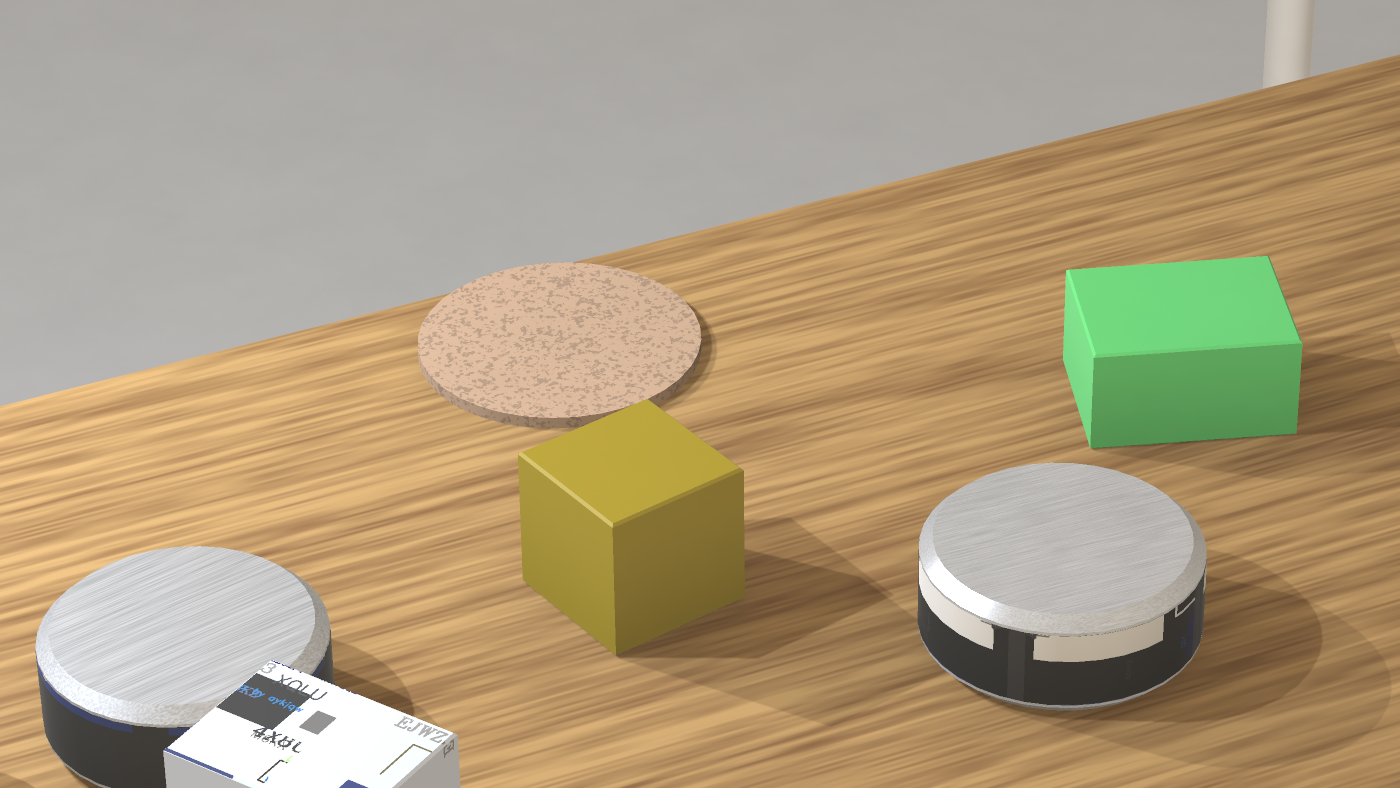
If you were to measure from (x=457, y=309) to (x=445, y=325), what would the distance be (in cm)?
1.0

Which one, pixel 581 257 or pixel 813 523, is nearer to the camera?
pixel 813 523

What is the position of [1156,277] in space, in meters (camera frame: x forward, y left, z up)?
(1.567, -0.145, 0.037)

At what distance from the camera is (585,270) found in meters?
1.63

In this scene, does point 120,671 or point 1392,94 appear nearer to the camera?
point 120,671

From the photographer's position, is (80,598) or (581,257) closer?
(80,598)

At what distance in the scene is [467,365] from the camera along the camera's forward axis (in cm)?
158.7

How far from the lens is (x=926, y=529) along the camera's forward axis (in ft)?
4.79

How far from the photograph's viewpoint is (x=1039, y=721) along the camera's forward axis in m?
1.43

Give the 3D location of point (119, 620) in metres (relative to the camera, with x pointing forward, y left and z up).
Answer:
(1.422, 0.168, -0.065)

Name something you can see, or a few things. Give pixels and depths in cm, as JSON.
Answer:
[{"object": "block", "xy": [632, 526], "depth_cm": 144.1}, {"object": "coaster", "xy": [558, 344], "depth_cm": 159.7}]

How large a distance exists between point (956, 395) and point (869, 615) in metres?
0.12

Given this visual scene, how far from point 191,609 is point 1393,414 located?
15.63 inches

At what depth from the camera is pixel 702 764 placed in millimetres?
1420

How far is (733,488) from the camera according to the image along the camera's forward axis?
146.1 centimetres

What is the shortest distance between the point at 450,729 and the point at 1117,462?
9.59 inches

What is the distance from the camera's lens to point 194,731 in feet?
4.26

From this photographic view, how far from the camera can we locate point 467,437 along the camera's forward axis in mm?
1560
